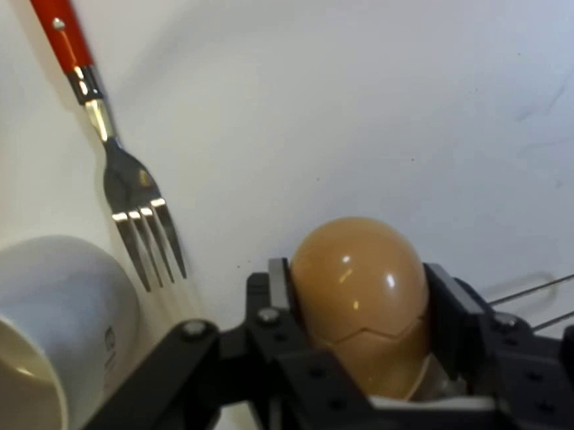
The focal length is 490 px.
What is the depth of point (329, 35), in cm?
22.5
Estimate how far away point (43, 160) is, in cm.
23.6
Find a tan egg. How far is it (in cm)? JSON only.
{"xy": [358, 269], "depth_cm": 14.3}
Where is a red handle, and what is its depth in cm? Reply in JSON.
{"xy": [73, 60], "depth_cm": 22.0}
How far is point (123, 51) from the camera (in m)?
0.227
